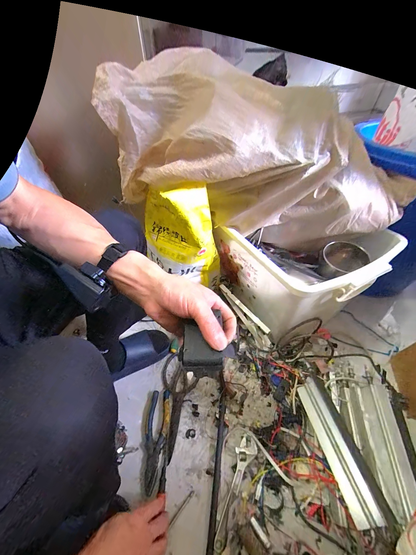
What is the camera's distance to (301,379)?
23.81 inches

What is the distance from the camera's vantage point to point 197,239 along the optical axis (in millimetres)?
504

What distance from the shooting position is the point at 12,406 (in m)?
0.31

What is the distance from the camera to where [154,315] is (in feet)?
0.93

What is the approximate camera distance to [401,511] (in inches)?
16.91

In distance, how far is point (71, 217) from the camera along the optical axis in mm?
320

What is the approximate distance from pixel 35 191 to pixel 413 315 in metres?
1.24

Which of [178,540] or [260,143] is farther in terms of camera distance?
[178,540]

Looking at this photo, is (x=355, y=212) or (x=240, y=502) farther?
(x=355, y=212)

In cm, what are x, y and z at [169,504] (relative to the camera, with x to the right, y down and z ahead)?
(-8.3, 48.8, 46.1)

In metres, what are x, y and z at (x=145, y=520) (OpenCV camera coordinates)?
(-0.109, 0.425, 0.375)

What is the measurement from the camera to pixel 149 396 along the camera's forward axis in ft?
1.98

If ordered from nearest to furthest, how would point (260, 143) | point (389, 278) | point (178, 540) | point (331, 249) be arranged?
point (260, 143), point (178, 540), point (331, 249), point (389, 278)

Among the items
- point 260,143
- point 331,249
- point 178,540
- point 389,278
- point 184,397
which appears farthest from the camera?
point 389,278

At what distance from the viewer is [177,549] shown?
420 mm

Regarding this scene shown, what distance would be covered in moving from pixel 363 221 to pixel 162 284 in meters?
0.57

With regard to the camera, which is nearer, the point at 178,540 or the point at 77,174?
the point at 178,540

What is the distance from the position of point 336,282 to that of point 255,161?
1.018ft

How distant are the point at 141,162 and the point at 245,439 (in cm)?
68.7

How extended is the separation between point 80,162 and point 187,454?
0.86 metres

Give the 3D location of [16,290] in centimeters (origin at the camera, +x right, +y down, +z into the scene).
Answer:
(-31.7, 2.2, 35.5)

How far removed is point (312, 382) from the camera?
23.47 inches

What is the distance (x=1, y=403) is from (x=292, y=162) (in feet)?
2.06
